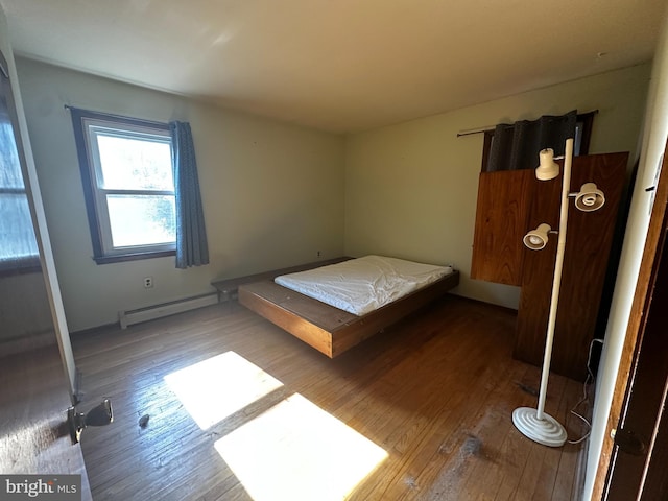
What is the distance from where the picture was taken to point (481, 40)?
1.81 meters

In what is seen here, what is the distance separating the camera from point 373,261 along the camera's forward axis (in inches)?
147

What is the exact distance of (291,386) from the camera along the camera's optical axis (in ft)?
6.10

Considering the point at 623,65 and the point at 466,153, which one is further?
the point at 466,153

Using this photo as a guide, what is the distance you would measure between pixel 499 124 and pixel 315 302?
2.69 metres

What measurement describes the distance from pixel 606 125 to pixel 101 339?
5.04m

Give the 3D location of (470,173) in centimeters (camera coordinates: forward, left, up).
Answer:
(317, -166, 94)

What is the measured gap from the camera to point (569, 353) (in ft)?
6.22

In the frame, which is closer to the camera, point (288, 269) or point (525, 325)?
point (525, 325)

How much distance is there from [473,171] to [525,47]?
138 centimetres

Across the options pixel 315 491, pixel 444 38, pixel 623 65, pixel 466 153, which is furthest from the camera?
pixel 466 153

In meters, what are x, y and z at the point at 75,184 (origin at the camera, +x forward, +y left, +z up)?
(2.33, 2.32, 0.59)

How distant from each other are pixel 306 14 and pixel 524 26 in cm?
140

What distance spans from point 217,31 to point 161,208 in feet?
6.09

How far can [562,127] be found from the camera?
2.47 m

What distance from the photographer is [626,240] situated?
1.49m

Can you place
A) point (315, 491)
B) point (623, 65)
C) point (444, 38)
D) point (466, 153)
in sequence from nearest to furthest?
point (315, 491) < point (444, 38) < point (623, 65) < point (466, 153)

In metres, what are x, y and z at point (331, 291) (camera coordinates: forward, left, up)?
(2.53, 0.03, -0.40)

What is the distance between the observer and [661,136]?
2.74 ft

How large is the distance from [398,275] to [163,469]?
8.30 ft

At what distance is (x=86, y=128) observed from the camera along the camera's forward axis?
7.66 ft

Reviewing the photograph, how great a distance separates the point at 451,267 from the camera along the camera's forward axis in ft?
11.2

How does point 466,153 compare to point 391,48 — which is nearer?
point 391,48
